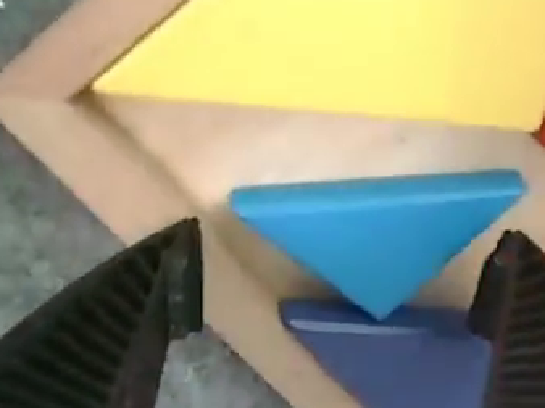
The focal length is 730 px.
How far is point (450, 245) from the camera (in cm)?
12.6
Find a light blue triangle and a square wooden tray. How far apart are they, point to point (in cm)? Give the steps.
Light blue triangle: at (376, 237), depth ≈ 12.4 cm
Square wooden tray: at (150, 163), depth ≈ 12.3 cm
Offset in the image plane ≈ 4.0 cm
Depth offset = 12.4 − 12.3 = 0.1 cm
Total distance = √(offset in the image plane² + depth offset²) = √(4.0² + 0.1²) = 4.0 cm
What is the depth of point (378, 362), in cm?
13.4
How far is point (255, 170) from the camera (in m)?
0.126
